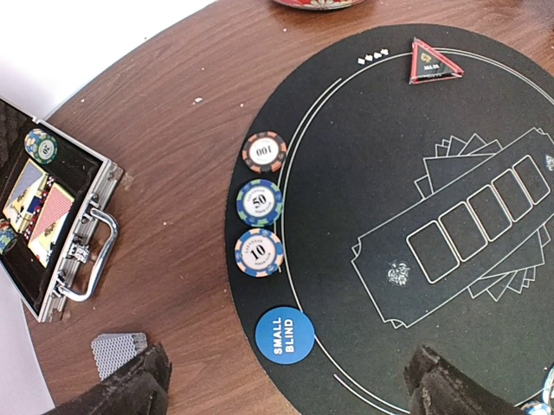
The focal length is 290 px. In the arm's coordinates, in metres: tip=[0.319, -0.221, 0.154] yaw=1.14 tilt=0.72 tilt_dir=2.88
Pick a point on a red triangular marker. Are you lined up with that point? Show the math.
Red triangular marker: pixel (431, 67)
Where the gripper would land if it went straight down: (311, 328)
Offset right in the picture ≈ 0.139 m
Offset up in the picture ≈ 0.252 m
Picture right, in the arm's axes = (cos(yaw), sin(yaw)) = (cos(1.14), sin(1.14)) = (0.418, 0.909)
Picture up, in the arm's axes = (-sin(yaw), cos(yaw)) = (-0.909, 0.418)
Move = offset right × picture right + offset up × picture up = 0.139 × (0.418, 0.909) + 0.252 × (-0.909, 0.418) = (-0.171, 0.232) m
New position = tip + move = (0.319, -0.221) + (-0.171, 0.232) = (0.148, 0.011) m
Distance to move = √((-0.171)² + 0.232²) = 0.288 m
Lined up (within 0.02 m)? 0.288 ≥ 0.02, so no
